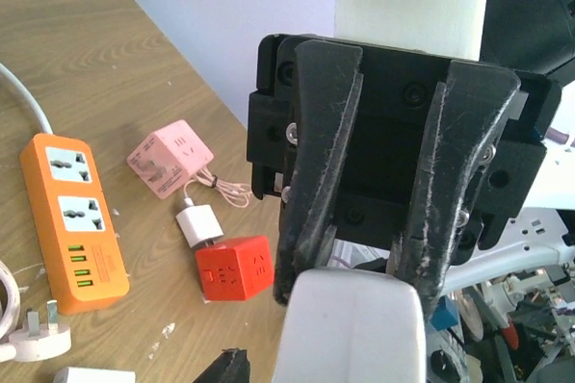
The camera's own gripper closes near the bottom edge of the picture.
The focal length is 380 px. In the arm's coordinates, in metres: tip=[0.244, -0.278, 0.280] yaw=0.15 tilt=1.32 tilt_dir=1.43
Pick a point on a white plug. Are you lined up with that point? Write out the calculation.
White plug: at (37, 342)
Going straight down, the gripper lands at: (309, 370)
Error right in the picture ≈ -0.019 m
Error up in the picture ≈ 0.081 m
Picture right, in the arm's axes = (cos(yaw), sin(yaw)) = (cos(0.15), sin(0.15)) = (0.989, 0.149)
Picture up, in the arm's axes = (-sin(yaw), cos(yaw)) = (-0.149, 0.989)
Move = error right * picture right + error up * picture up = -0.019 * (0.989, 0.149) + 0.081 * (-0.149, 0.989) = (-0.031, 0.077) m
New position = tip + move = (0.244, -0.278) + (-0.031, 0.077) = (0.213, -0.201) m
Distance to move = sqrt((-0.031)^2 + 0.077^2) = 0.083 m
Lined up (within 0.02 m)? 0.083 >= 0.02, so no
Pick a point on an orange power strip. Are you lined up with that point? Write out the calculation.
Orange power strip: at (84, 265)
Going straight down, the gripper lands at: (309, 370)
Error right in the picture ≈ -0.013 m
Error up in the picture ≈ 0.152 m
Picture right, in the arm's axes = (cos(yaw), sin(yaw)) = (cos(0.15), sin(0.15)) = (0.989, 0.149)
Picture up, in the arm's axes = (-sin(yaw), cos(yaw)) = (-0.149, 0.989)
Move = error right * picture right + error up * picture up = -0.013 * (0.989, 0.149) + 0.152 * (-0.149, 0.989) = (-0.036, 0.148) m
New position = tip + move = (0.244, -0.278) + (-0.036, 0.148) = (0.208, -0.130) m
Distance to move = sqrt((-0.036)^2 + 0.148^2) = 0.152 m
Lined up (within 0.02 m)? 0.152 >= 0.02, so no
